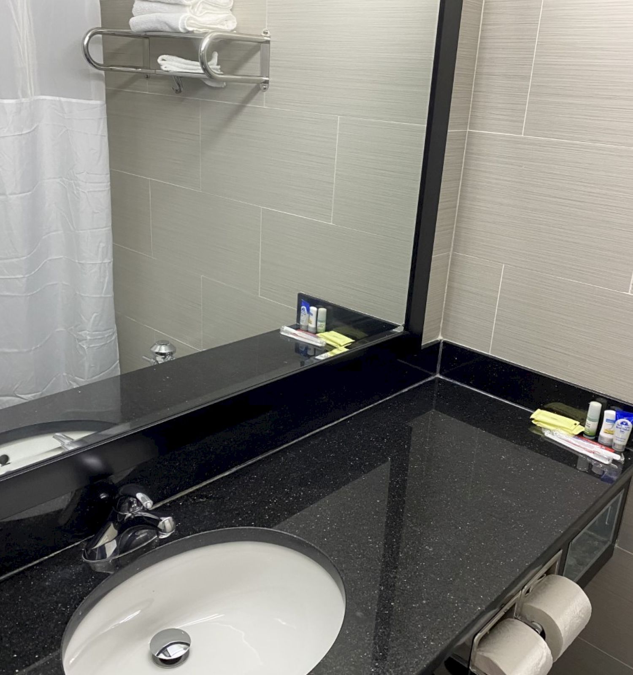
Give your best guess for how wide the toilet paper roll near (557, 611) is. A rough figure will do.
Looks like 0.1 m.

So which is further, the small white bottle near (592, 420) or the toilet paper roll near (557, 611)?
The small white bottle, by depth.

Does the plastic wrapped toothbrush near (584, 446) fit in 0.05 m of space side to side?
yes

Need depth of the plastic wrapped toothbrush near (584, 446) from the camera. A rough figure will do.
1.9 m.

